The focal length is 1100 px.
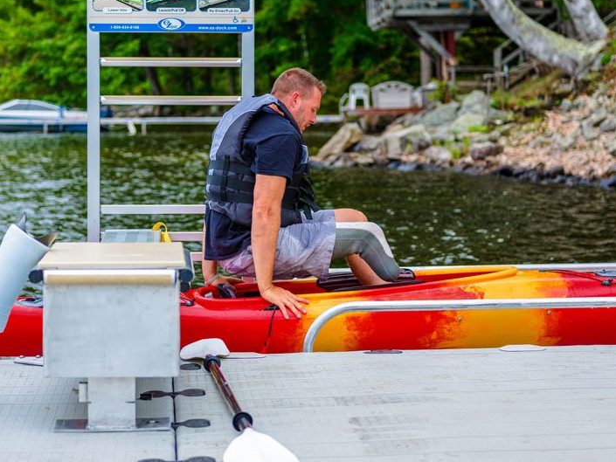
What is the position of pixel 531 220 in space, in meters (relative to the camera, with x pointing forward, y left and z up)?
(17.82, -3.61, 0.17)

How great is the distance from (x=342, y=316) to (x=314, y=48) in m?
48.9

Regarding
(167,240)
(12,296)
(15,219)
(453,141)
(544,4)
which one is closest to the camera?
(12,296)

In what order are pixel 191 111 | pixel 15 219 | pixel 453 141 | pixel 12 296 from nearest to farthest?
pixel 12 296, pixel 15 219, pixel 453 141, pixel 191 111

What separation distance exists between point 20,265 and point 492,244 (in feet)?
37.9

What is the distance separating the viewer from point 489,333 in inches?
251

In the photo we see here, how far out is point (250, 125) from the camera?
5703mm

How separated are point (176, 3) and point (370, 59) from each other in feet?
145

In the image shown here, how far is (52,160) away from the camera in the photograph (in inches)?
1208

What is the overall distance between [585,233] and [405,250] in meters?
3.15

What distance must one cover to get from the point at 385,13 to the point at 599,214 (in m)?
21.0

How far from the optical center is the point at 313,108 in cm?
588

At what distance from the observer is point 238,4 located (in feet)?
23.0

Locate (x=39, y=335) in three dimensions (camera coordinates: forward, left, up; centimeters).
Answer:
(611, 150, -59)

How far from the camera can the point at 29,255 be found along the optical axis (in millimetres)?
4356

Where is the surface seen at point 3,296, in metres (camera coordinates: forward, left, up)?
(4.38, 1.22, -0.26)

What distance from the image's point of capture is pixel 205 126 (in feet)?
157

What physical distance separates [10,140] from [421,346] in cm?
3554

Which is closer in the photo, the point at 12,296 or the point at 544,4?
the point at 12,296

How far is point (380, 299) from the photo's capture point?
20.4ft

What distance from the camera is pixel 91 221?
688cm

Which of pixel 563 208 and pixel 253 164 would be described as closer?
pixel 253 164

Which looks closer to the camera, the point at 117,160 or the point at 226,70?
the point at 117,160
